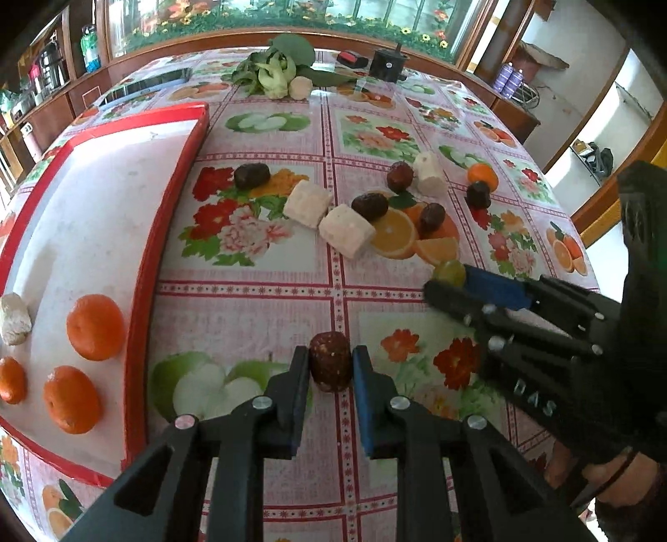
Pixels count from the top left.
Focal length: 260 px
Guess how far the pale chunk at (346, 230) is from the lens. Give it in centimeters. 14 cm
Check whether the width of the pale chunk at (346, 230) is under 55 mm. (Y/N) Y
